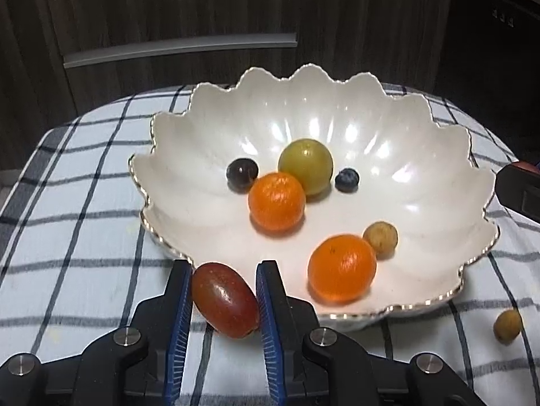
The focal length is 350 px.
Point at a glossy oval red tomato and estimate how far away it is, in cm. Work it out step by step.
Pixel: (226, 299)
Opposite edges: (203, 316), (247, 284)
Size in the image = √((247 − 203)² + (316 − 284)²) = 54 px
True size ≈ 1.8 cm
Distance = focal length × true size ÷ size in the image = 350 × 1.8 ÷ 54 = 11.7 cm
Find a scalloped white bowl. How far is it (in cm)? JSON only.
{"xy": [429, 147], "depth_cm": 28.5}
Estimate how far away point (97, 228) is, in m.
0.29
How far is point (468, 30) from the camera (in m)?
0.62
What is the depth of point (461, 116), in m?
0.38
